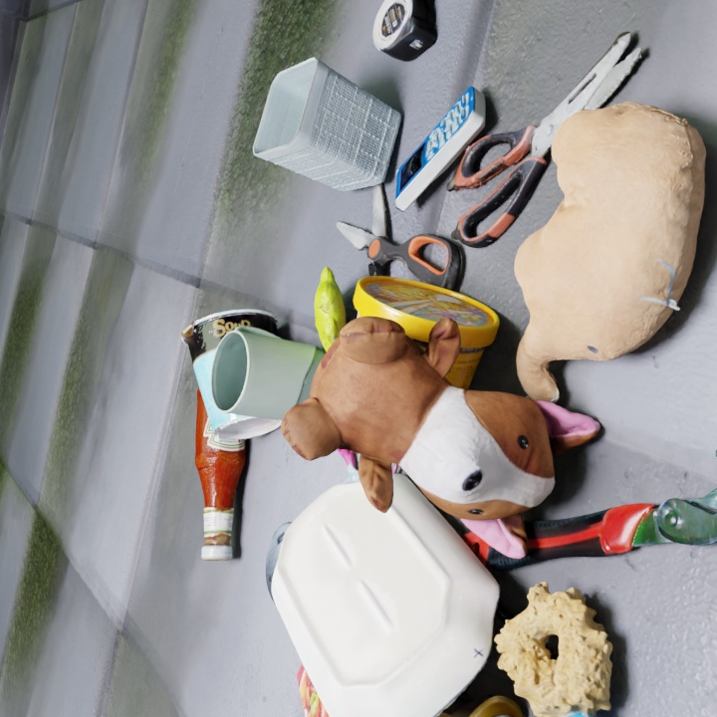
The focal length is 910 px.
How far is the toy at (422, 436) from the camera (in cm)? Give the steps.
Edges: (325, 351), (543, 501)
True span across the line of sight: about 18.6 cm
Span in pixels = sqrt((543 - 325)^2 + (501 - 351)^2) = 265 px
Distance from the camera = focal length * true span / span in pixels = 910 * 18.6 / 265 = 63.9 cm
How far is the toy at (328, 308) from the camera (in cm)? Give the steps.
Edges: (324, 267), (330, 347)
True span across the line of sight: about 7.9 cm
Span in pixels = sqrt((330 - 324)^2 + (347 - 267)^2) = 80 px
Distance from the camera = focal length * true span / span in pixels = 910 * 7.9 / 80 = 89.9 cm
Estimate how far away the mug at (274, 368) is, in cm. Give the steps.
Edges: (213, 361), (309, 390)
True span across the line of sight: about 10.3 cm
Span in pixels = sqrt((309 - 213)^2 + (390 - 361)^2) = 100 px
Distance from the camera = focal length * true span / span in pixels = 910 * 10.3 / 100 = 93.7 cm
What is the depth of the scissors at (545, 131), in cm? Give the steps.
Edges: (627, 32), (461, 243)
True span across the line of sight: about 21.8 cm
Span in pixels = sqrt((627 - 461)^2 + (243 - 32)^2) = 268 px
Distance from the camera = focal length * true span / span in pixels = 910 * 21.8 / 268 = 74.0 cm
